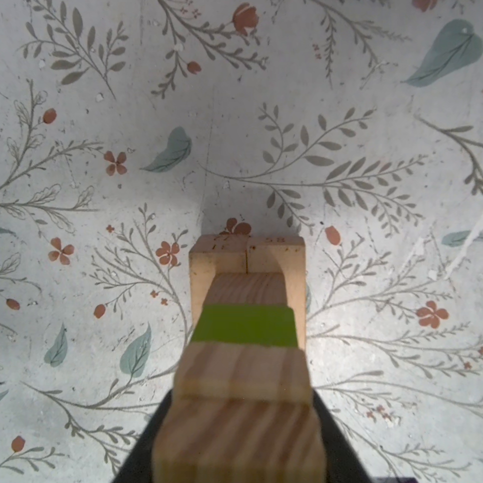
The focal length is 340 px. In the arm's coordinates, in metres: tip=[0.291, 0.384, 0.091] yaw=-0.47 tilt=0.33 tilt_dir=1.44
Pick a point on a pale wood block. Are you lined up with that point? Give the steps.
Pale wood block: pixel (236, 457)
Going straight down, the gripper lands at: (257, 294)
Gap right in the image ≈ 0.003 m
Gap up in the image ≈ 0.017 m, after correcting for the viewing angle (in raw pixels, the point is below the landing spot)
Image right, in the arm's axes = (cos(yaw), sin(yaw)) = (cos(-0.47), sin(-0.47)) = (0.892, -0.453)
Image up, in the arm's axes = (-sin(yaw), cos(yaw)) = (0.453, 0.892)
Move = gap right × image right + gap up × image up = 0.003 × (0.892, -0.453) + 0.017 × (0.453, 0.892) = (0.010, 0.014) m
New position = tip + move = (0.291, 0.384) + (0.010, 0.014) = (0.301, 0.398) m
Distance to move = √(0.010² + 0.014²) = 0.017 m
Lined up (within 0.02 m)? 0.017 < 0.02, so yes
